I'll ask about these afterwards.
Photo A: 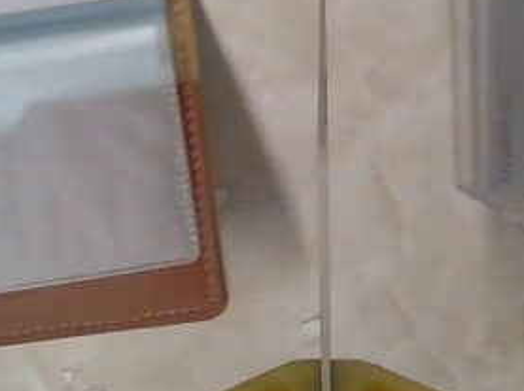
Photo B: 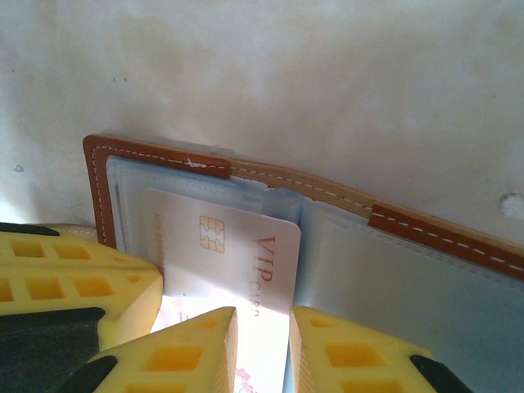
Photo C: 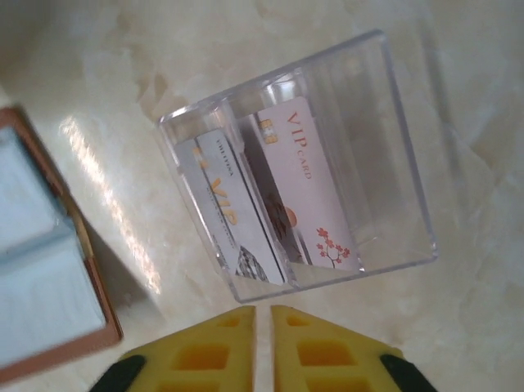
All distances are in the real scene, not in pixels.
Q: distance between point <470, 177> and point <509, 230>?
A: 1.9 inches.
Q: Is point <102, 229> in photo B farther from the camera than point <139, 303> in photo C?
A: Nope.
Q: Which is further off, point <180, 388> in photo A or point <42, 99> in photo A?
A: Point <180, 388> in photo A.
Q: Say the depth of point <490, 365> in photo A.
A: 9.2 inches.
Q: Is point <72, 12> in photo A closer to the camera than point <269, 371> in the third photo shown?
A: Yep.
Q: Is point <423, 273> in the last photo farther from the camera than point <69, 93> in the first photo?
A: Yep.
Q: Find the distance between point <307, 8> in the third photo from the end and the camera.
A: 7.2 inches.
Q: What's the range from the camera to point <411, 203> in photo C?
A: 8.0 inches.
